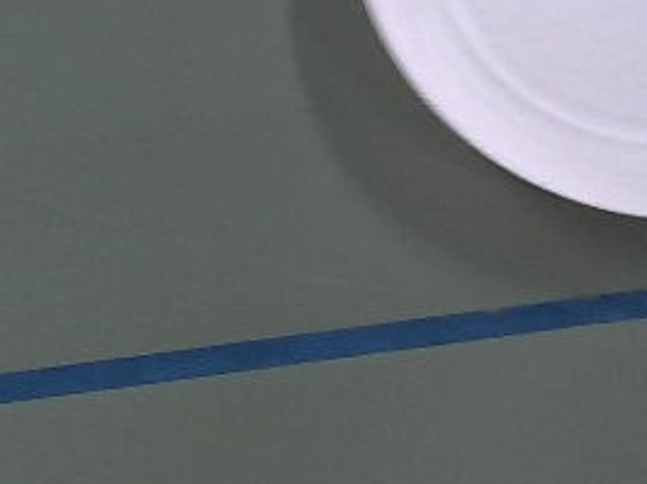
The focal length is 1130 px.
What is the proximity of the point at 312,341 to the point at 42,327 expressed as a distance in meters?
0.091

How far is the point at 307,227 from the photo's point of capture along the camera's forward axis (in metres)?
0.390

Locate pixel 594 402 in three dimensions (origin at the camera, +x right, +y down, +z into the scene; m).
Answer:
(0.092, 0.055, 0.381)

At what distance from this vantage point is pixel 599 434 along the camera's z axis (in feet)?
1.246

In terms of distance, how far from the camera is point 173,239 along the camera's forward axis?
1.277 ft

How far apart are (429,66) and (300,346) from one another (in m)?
0.104

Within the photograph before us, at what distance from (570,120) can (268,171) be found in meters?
0.106

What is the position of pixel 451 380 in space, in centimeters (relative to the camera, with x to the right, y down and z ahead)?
(4.3, 4.7, 38.3)

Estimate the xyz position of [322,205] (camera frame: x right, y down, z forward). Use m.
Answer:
(0.000, -0.013, 0.390)

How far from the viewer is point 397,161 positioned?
392 mm

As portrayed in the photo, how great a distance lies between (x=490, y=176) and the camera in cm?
39.1

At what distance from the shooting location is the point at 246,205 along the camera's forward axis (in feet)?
1.281

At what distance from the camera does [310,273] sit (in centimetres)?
38.8

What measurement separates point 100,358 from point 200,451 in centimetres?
4.6

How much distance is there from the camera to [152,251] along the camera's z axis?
389 mm

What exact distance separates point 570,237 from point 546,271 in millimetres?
15

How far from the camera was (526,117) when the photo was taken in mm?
384
